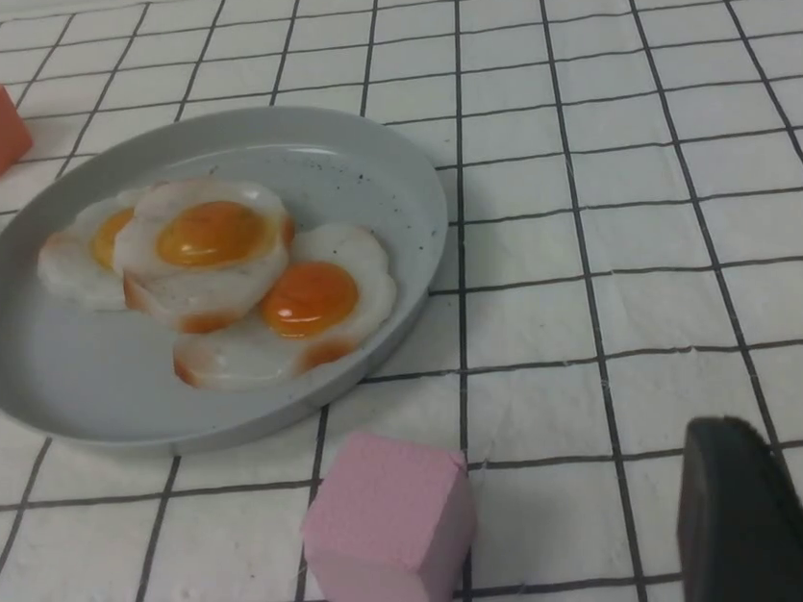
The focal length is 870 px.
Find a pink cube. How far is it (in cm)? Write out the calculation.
Pixel: (390, 511)
Edges: (306, 516), (475, 516)
Apparent size = 475 - 306 = 169 px
Physical size: about 4.7 cm
Depth = focal length * physical size / apparent size = 870 * 4.7 / 169 = 24.2 cm
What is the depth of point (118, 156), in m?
0.393
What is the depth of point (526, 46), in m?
0.454
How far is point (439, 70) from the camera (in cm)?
44.8
